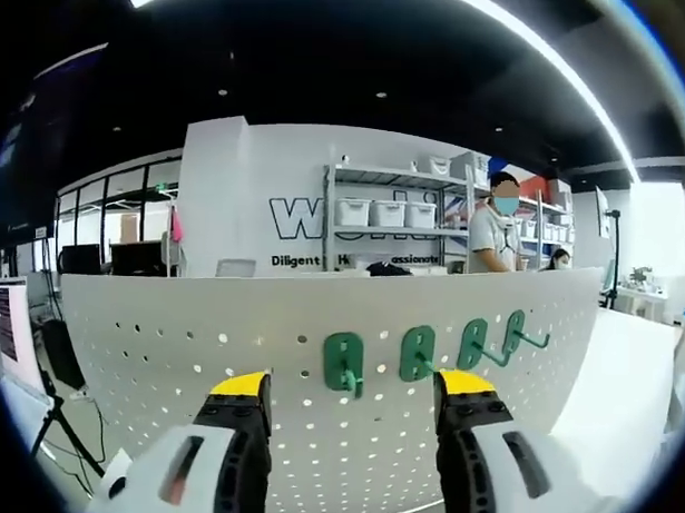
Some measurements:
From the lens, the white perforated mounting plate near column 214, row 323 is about 13 cm away.
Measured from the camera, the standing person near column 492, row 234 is 129 cm away.
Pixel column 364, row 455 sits 15 cm from the camera.
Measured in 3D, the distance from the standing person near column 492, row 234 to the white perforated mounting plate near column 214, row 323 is 158 cm.
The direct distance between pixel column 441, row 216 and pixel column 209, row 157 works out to 295 cm.
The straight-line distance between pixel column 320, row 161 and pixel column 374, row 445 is 270 cm.
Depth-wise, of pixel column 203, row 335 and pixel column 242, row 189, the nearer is pixel column 203, row 335.
